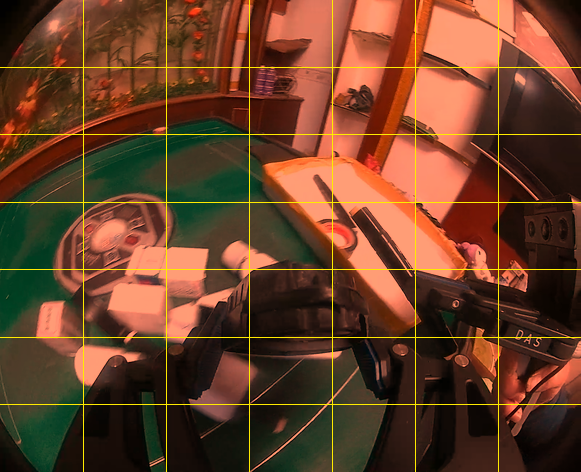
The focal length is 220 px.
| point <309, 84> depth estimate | 136cm |
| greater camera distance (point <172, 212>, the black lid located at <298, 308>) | point <172, 212> |
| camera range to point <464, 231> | 102cm |
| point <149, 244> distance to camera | 23cm |
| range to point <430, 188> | 112cm |
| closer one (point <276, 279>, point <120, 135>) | point <276, 279> |
